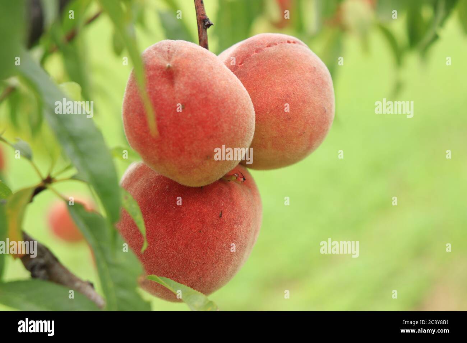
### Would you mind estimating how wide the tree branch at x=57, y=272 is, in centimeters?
1.1cm

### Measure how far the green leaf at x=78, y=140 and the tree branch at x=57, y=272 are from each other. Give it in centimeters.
12.6cm

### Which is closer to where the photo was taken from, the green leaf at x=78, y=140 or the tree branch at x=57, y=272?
the green leaf

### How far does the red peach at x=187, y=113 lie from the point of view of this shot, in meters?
0.376m

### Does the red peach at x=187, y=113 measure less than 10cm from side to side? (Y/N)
Y

